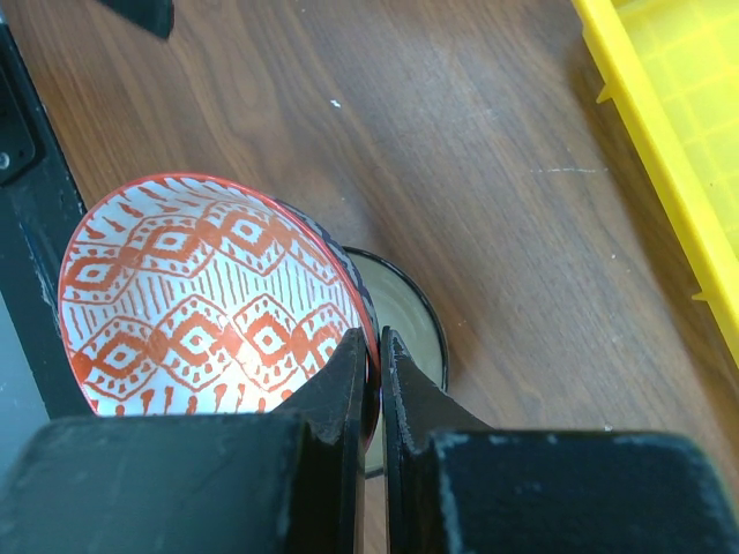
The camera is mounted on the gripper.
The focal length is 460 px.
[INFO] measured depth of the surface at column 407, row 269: 30.5 cm.
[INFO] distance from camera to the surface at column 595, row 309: 27.4 cm.
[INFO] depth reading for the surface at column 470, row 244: 29.4 cm.
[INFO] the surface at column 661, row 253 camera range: 26.4 cm.
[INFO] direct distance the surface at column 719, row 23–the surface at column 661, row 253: 13.1 cm.
